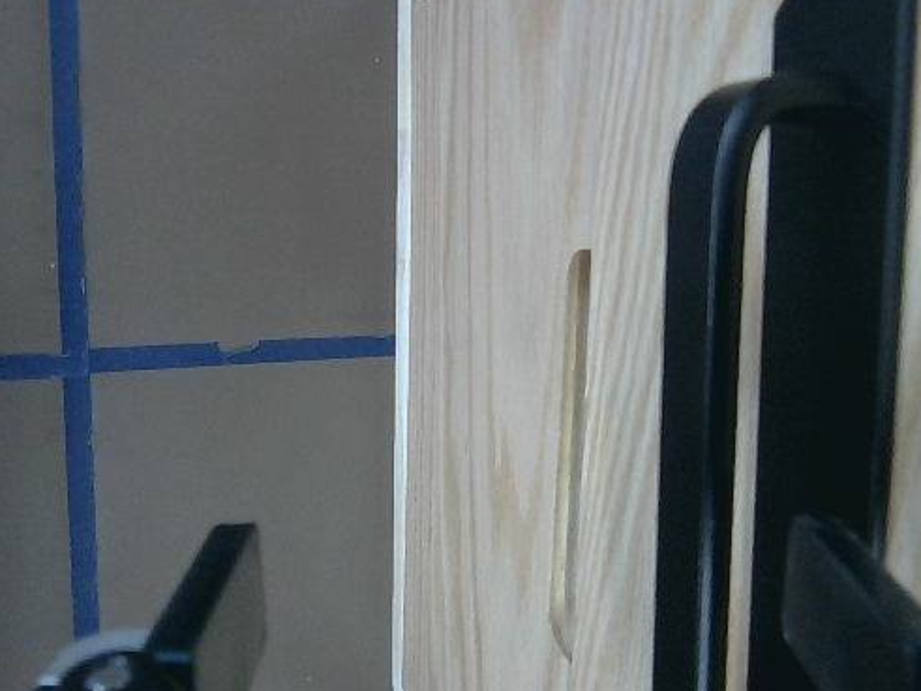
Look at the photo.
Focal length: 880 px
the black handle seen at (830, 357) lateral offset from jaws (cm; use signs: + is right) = 5.8
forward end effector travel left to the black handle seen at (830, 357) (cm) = 1.6
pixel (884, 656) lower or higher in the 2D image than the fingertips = lower
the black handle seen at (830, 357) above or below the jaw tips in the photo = above
